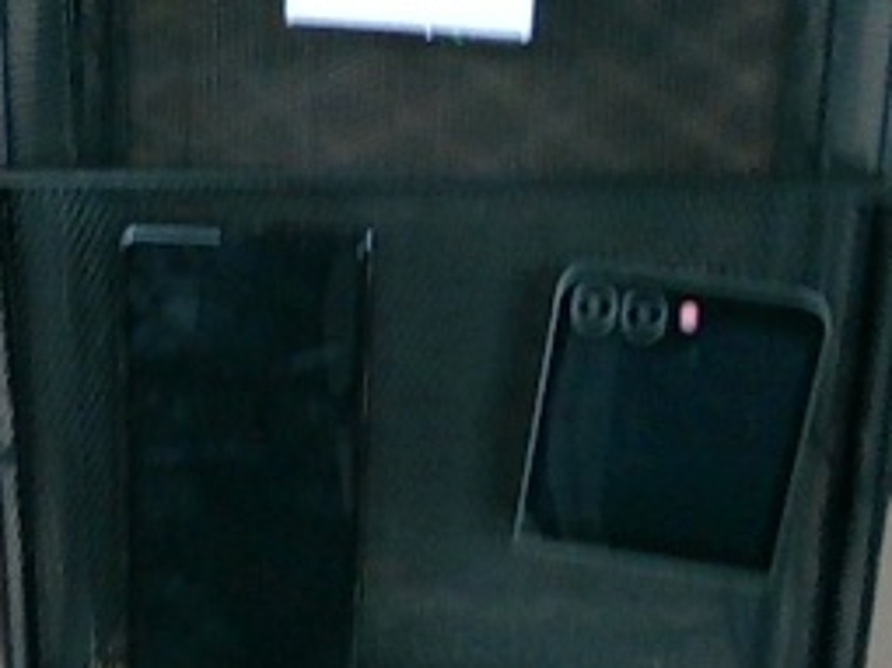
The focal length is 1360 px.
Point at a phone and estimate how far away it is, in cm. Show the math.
Pixel: (250, 320)
Edge pixels: (125, 475), (360, 480)
Size in pixels = √((360 - 125)² + (480 - 475)²) = 235 px
Physical size ≈ 7.1 cm
Distance from the camera = focal length · physical size / size in pixels = 1360 · 7.1 / 235 = 41.1 cm
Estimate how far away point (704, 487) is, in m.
0.37
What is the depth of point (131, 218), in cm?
38.8
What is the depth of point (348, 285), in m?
0.38
